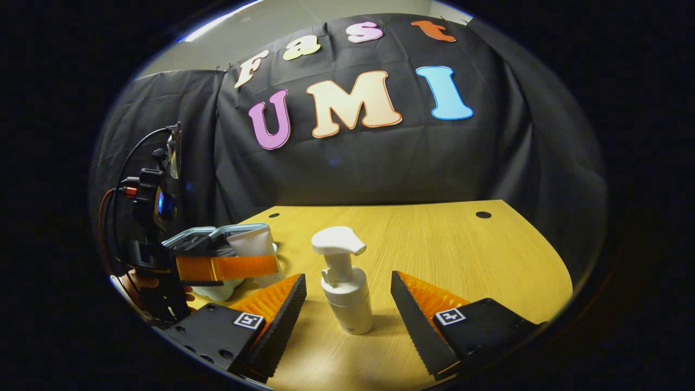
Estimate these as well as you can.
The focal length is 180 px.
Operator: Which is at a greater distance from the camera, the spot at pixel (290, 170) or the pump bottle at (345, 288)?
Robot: The spot at pixel (290, 170)
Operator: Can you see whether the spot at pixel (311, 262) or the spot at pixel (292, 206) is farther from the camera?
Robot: The spot at pixel (292, 206)
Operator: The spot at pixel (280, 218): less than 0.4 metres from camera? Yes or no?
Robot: No
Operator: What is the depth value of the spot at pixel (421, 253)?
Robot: 0.352 metres
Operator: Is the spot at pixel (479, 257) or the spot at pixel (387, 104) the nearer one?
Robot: The spot at pixel (479, 257)
